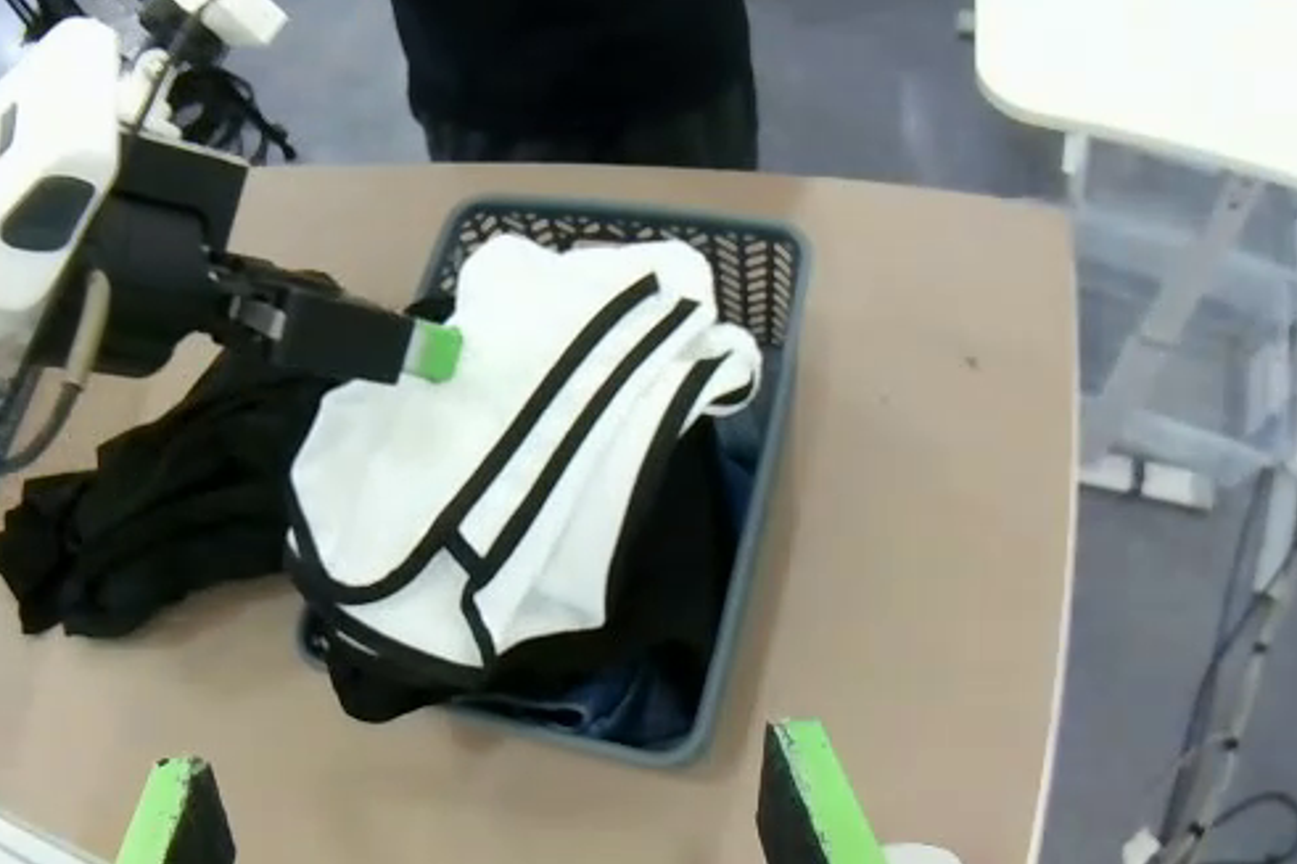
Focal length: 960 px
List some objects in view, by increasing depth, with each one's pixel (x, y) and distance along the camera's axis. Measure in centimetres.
- white shirt: [479, 513]; 40.1 cm
- black cloth: [666, 601]; 43.3 cm
- gray plastic basket: [759, 268]; 54.7 cm
- black cloth: [722, 133]; 89.9 cm

